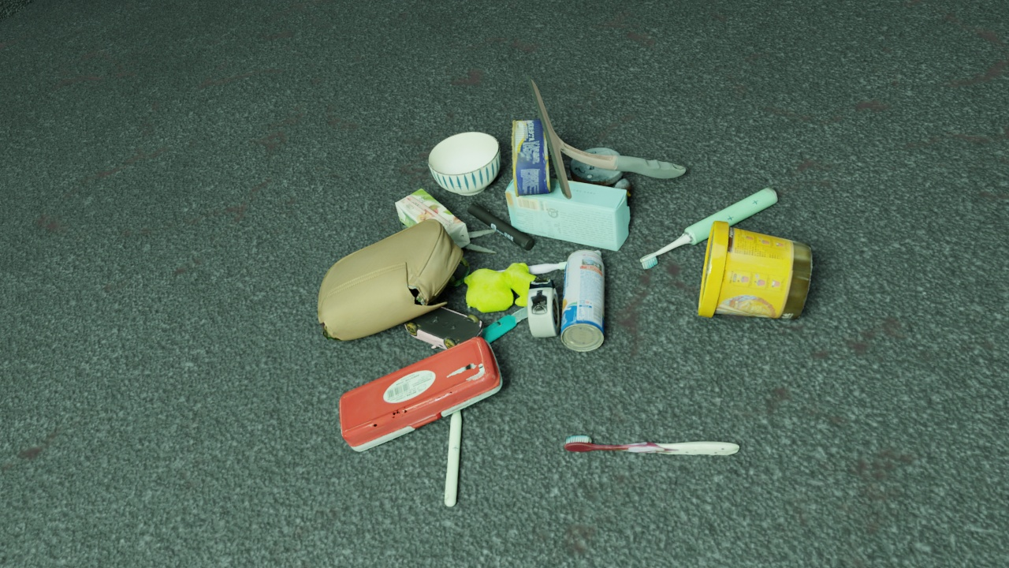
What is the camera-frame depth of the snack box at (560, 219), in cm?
104.2
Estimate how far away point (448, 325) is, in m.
0.928
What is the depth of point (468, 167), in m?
1.130
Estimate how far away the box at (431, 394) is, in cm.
87.1
